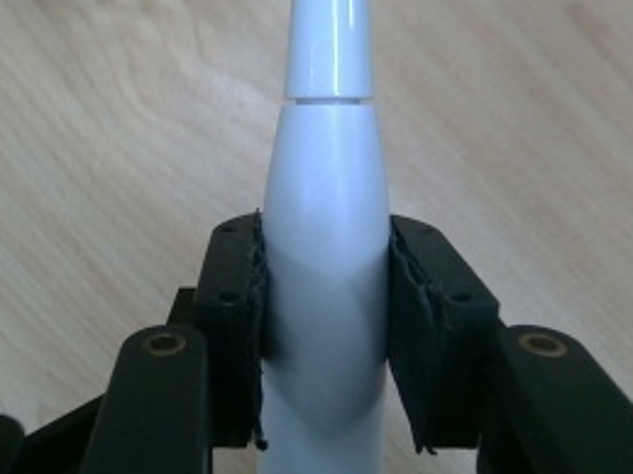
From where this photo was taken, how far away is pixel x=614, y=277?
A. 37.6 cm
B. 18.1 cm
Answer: B. 18.1 cm
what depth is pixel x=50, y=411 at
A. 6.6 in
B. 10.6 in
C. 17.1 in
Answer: A. 6.6 in
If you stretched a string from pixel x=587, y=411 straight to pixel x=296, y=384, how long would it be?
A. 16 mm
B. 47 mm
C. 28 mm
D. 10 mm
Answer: B. 47 mm
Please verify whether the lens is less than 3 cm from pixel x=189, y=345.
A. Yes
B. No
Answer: B. No
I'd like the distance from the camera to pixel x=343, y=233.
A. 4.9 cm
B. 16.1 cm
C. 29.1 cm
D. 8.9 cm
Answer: D. 8.9 cm
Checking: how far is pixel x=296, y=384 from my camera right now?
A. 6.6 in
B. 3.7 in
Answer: B. 3.7 in
